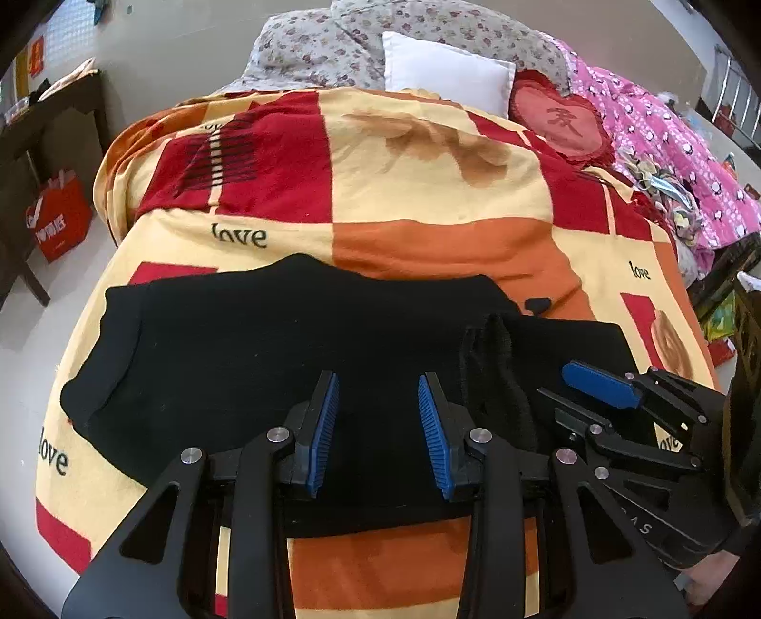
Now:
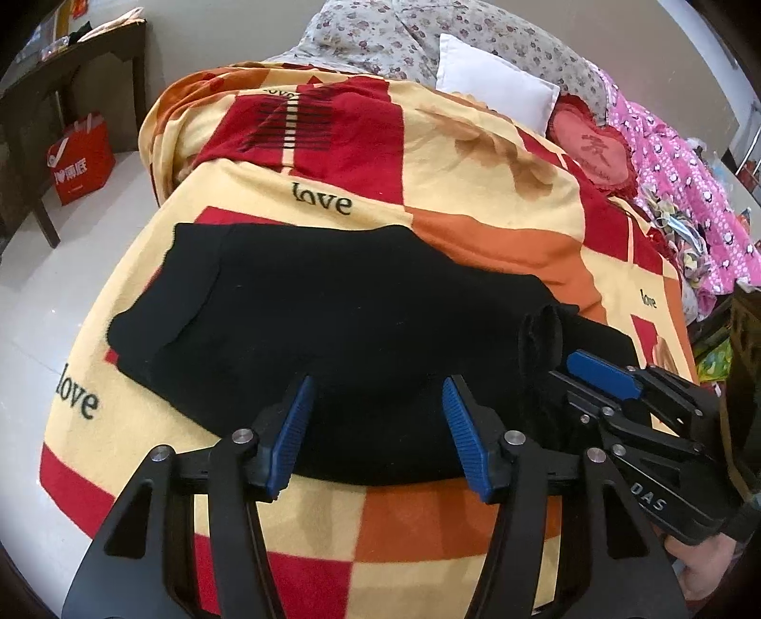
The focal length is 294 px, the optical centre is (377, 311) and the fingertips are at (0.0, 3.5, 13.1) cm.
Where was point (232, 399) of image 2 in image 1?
[152, 455]
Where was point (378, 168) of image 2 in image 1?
[307, 187]
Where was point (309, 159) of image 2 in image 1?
[235, 193]
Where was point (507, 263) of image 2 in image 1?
[459, 264]
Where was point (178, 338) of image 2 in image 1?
[109, 401]
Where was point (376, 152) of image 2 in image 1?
[304, 171]
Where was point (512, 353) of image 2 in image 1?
[454, 375]
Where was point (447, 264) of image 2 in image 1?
[359, 284]
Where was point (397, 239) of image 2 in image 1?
[296, 269]
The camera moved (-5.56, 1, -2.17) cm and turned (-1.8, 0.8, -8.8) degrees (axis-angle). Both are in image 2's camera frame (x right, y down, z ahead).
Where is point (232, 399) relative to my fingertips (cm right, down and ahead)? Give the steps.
Match in image 1: (152, 455)
Lens distortion: too large to triangulate
Depth by eye: about 12.5 cm
Right of the camera: about -7.0 cm
Down from the camera: about 4.2 cm
Offset = (right, down, depth) - fingertips = (-7.0, 4.2, 12.5) - (0.0, 3.5, 13.1) = (-7.0, 0.7, -0.6) cm
Would closing now pinch that exact spot? no
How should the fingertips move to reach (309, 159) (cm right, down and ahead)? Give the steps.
Match in image 1: (235, 193)
Lens distortion: too large to triangulate
Depth by eye: about 27.2 cm
Right of the camera: about -7.0 cm
Down from the camera: about -15.9 cm
Offset = (right, down, depth) - fingertips = (-7.0, -15.9, 27.2) - (0.0, 3.5, 13.1) = (-7.0, -19.4, 14.1) cm
Would closing now pinch that exact spot? no
